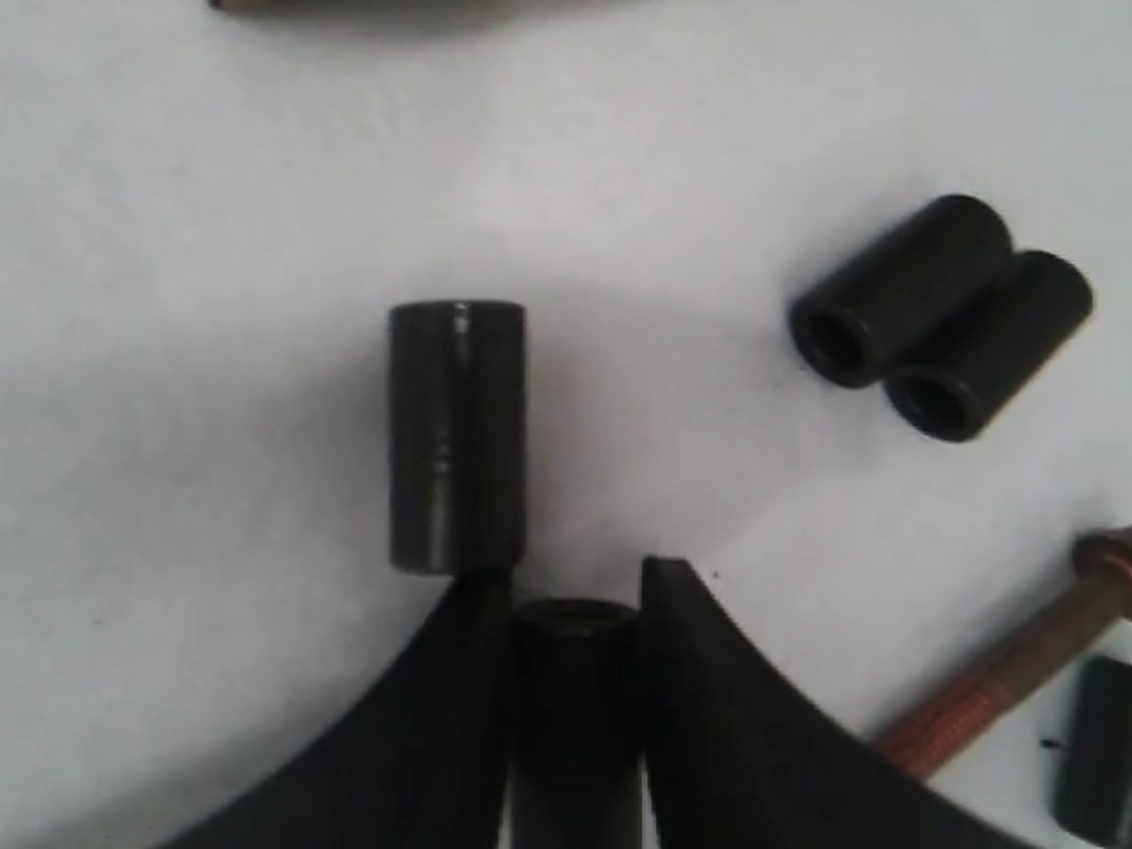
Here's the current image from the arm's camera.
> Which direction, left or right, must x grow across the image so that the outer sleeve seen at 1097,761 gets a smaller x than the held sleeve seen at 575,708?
left
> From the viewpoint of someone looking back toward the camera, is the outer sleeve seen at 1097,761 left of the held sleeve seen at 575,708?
yes
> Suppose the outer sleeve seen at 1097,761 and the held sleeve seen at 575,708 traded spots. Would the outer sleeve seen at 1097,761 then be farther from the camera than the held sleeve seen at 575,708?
no
